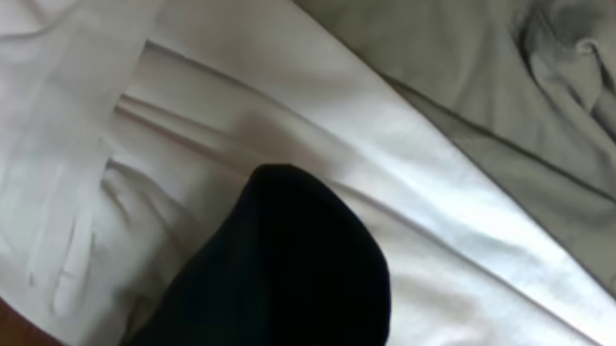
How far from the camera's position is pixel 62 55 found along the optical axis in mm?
202

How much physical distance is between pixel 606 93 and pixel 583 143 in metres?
0.022

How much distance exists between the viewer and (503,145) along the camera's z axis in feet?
0.725

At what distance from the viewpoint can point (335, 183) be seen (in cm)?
20.8

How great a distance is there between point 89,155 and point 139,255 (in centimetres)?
4.1

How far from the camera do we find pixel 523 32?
0.687ft

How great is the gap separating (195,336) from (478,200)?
11.6cm

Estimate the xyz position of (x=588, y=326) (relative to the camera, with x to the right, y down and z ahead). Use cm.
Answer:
(10.5, 5.8, 20.4)

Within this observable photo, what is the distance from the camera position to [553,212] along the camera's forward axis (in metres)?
0.214

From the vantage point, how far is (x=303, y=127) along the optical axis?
20.9 cm

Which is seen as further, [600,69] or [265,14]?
[265,14]

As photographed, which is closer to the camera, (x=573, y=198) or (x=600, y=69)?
(x=600, y=69)

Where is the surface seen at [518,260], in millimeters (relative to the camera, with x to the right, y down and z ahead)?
(80, 34, 208)

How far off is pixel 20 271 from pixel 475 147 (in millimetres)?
190

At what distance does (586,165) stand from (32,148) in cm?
21.3

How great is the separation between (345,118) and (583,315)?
0.116 m

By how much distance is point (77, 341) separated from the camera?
0.706ft

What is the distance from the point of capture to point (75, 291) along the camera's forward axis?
0.676ft

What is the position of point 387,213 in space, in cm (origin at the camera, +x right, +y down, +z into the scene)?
(3.0, 1.6, 20.8)

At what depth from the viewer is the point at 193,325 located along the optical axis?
172mm
